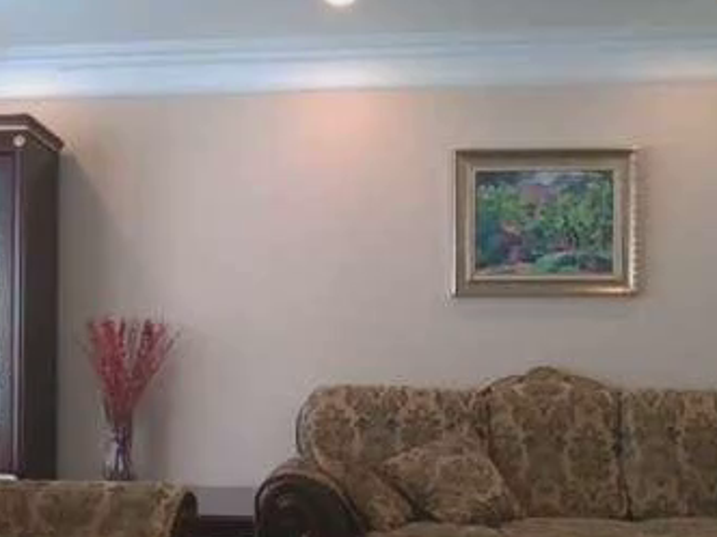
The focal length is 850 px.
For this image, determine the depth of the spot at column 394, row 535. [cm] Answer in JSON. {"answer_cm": 275}
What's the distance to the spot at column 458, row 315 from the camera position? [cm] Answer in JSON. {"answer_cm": 377}
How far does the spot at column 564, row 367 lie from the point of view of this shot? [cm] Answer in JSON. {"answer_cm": 374}
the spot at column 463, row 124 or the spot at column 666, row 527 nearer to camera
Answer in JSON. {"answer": "spot at column 666, row 527"}
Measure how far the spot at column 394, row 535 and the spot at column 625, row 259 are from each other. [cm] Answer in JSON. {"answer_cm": 172}
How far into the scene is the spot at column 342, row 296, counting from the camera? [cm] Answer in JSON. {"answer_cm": 378}
